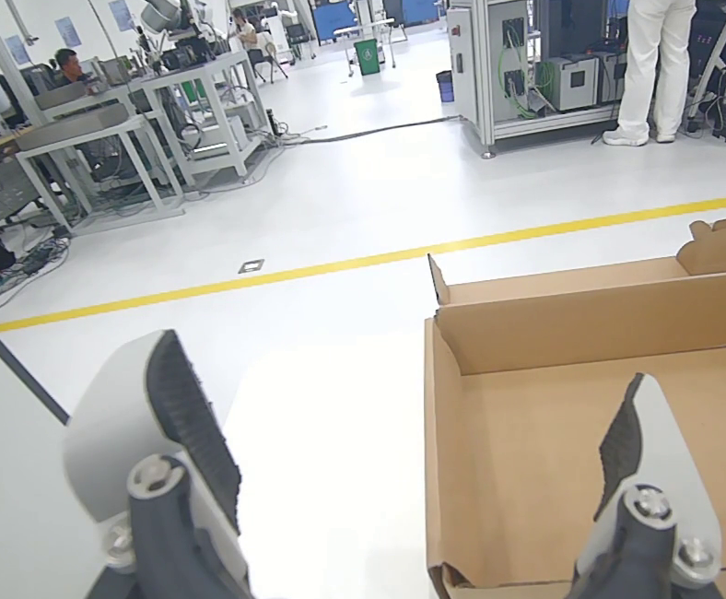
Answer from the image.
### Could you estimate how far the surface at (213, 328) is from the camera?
Estimated at 2.021 meters.

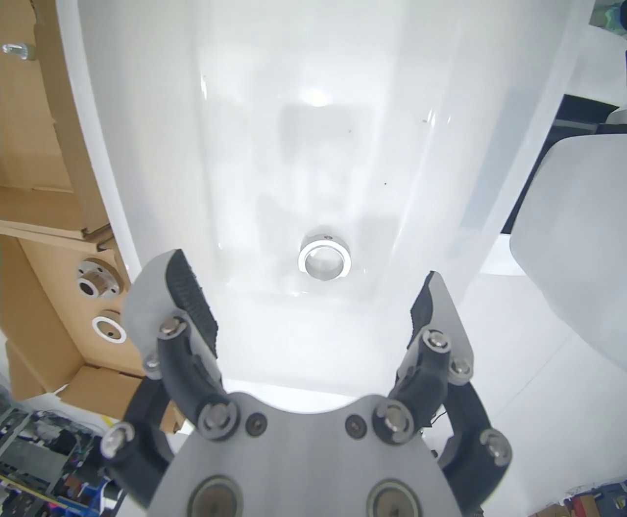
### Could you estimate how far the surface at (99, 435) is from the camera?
Estimated at 2.464 meters.

